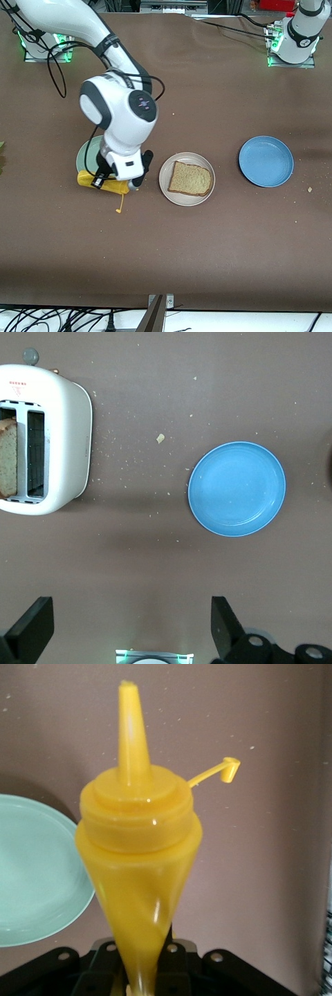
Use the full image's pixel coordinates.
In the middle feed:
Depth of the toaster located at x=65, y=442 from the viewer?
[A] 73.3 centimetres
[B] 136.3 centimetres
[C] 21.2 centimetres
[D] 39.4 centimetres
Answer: D
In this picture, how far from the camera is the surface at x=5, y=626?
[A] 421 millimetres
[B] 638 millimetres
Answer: B
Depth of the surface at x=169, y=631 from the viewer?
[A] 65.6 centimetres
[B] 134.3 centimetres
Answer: A
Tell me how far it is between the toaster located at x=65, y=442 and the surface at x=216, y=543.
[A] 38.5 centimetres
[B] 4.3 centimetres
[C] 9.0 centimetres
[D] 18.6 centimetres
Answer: A
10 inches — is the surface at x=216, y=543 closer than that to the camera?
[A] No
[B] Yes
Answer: A
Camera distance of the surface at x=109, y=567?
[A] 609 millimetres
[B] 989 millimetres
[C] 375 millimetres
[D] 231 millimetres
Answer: A
